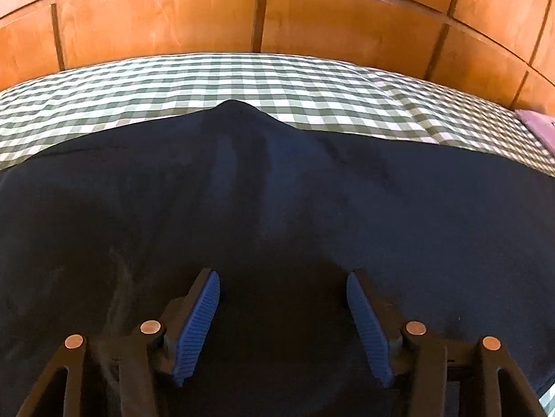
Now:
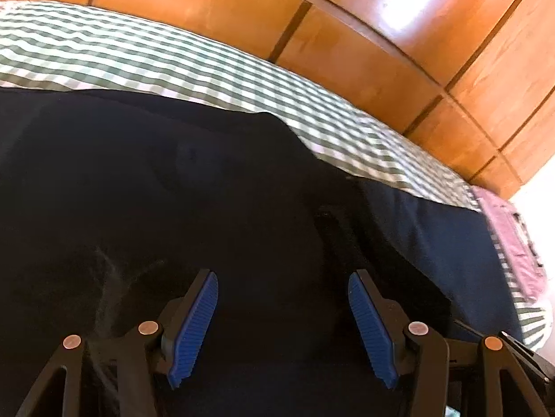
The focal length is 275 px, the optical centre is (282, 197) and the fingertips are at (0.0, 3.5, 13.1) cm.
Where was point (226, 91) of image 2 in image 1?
[198, 97]
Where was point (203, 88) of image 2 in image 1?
[173, 103]
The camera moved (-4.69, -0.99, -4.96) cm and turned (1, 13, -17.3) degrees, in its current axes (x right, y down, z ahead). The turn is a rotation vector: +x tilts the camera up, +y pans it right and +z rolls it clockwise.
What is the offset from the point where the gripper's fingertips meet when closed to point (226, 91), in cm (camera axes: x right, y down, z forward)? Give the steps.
Same point in image 1: (198, 97)
Lens distortion: small
With the camera's turn undone = (198, 97) rotated by (-1, -13, 17.3) degrees = (163, 62)
Shift in x = 163 - 226 = -63 px
Pixels from centre = 163 - 282 = -119 px
Depth = (focal length * move right - pixels from centre * move ahead) / shift = (275 * (-4.69) - (-119) * (-4.96)) / (-63) = (-1289.75 - 590.24) / (-63) = -1879.99 / (-63) = 29.8 cm
Right of the camera ≈ -6.5 cm
Down from the camera ≈ -12.3 cm
Offset = (right, down, depth) - fingertips = (-6.5, -12.3, 29.8) - (0.0, 3.5, 13.1) = (-6.5, -15.8, 16.7) cm
Would the fingertips close on that exact spot? no
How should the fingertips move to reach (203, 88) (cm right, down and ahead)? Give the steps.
Same point in image 1: (173, 103)
Lens distortion: large, but it has little effect on this depth
With the camera's turn undone = (173, 103) rotated by (-1, -13, 17.3) degrees = (132, 57)
Shift in x = 132 - 203 = -71 px
Pixels from centre = 132 - 282 = -150 px
Depth = (focal length * move right - pixels from centre * move ahead) / shift = (275 * (-4.69) - (-150) * (-4.96)) / (-71) = (-1289.75 - 744) / (-71) = -2033.75 / (-71) = 28.6 cm
Right of the camera ≈ -8.9 cm
Down from the camera ≈ -12.4 cm
Offset = (right, down, depth) - fingertips = (-8.9, -12.4, 28.6) - (0.0, 3.5, 13.1) = (-8.9, -15.9, 15.5) cm
Would the fingertips close on that exact spot? no
